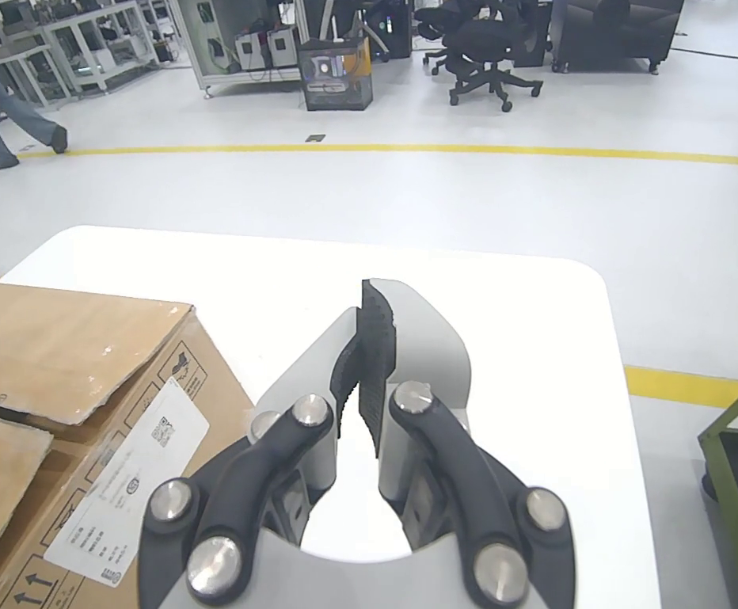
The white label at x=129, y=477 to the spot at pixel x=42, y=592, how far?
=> Somewhere around 7.6cm.
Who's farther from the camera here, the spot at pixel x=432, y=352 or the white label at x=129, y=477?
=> The white label at x=129, y=477 is the farther one.
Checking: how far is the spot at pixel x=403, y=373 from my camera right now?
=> I'd say 9.4cm.
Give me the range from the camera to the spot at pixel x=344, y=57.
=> About 259.9cm.
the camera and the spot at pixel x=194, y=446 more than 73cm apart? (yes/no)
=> no
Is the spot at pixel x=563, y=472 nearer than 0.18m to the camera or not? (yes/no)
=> no
